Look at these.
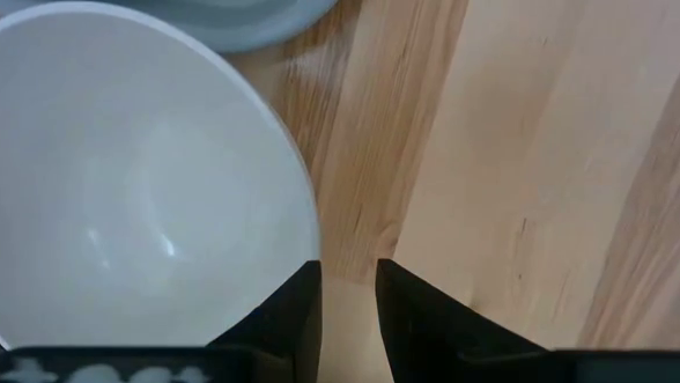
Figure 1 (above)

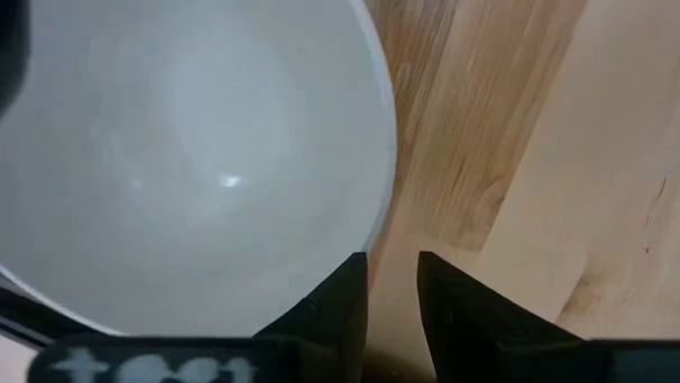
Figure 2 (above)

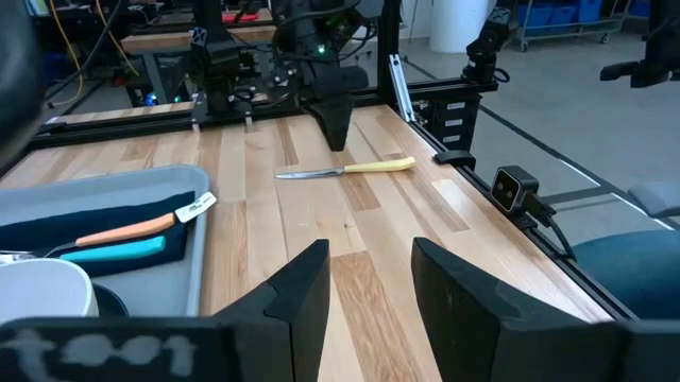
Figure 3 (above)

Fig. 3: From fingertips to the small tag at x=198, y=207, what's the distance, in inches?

14.7 inches

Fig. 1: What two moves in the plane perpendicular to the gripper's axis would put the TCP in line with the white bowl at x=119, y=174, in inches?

left by 4.2 inches and up by 0.4 inches

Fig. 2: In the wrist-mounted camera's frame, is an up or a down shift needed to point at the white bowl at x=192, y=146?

up

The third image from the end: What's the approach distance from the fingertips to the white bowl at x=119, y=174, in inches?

3.1 inches

